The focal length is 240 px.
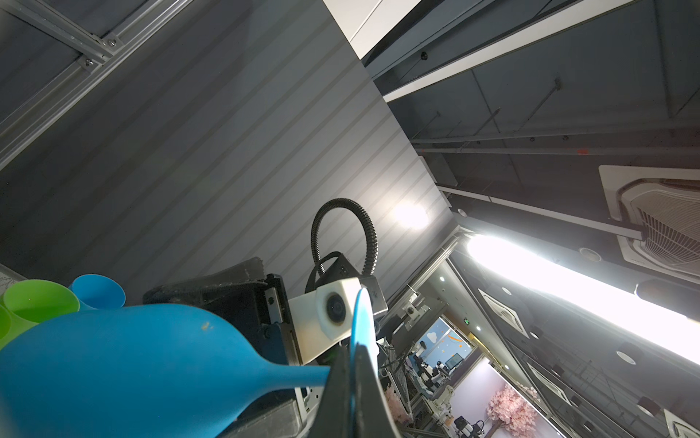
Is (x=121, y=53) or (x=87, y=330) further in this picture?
(x=121, y=53)

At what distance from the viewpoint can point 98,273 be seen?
62.1cm

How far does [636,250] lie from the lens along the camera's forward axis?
179.5 cm

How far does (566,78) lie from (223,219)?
2.876 meters

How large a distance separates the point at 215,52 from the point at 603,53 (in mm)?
2653

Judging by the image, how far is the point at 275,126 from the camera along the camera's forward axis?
675mm

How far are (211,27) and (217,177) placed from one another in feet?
1.097

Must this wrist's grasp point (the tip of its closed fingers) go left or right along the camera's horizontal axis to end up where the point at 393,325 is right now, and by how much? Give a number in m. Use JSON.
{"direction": "right", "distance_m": 0.166}

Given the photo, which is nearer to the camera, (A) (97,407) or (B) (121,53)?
(A) (97,407)

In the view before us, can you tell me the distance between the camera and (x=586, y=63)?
1948mm

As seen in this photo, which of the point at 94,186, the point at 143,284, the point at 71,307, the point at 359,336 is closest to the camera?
the point at 359,336

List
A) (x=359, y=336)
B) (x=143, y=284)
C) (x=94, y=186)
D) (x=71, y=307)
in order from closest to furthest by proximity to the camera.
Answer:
1. (x=359, y=336)
2. (x=71, y=307)
3. (x=94, y=186)
4. (x=143, y=284)

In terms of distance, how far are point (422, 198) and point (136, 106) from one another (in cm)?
83.7

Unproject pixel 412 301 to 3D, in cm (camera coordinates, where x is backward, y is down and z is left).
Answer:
(-95.0, 29.7, -23.9)

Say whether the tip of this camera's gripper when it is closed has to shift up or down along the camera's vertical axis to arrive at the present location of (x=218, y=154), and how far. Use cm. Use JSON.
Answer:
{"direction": "up", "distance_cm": 21.0}

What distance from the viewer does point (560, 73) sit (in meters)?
2.131

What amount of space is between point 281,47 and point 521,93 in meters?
2.800

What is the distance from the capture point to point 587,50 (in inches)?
74.51

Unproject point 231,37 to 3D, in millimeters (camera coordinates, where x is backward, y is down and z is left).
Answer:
(-602, -417, 293)

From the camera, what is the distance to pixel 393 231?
0.868 metres

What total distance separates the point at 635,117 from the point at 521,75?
3.072 ft

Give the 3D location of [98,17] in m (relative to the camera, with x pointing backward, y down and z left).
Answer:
(-0.471, -0.363, 0.484)

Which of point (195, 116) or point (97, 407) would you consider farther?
point (195, 116)

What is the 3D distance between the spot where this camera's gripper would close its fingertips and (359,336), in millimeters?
10

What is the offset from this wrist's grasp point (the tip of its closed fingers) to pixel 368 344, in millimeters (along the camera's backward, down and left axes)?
(-10, -1, -8)

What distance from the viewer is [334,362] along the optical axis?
82 mm

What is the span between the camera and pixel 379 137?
77.2 cm
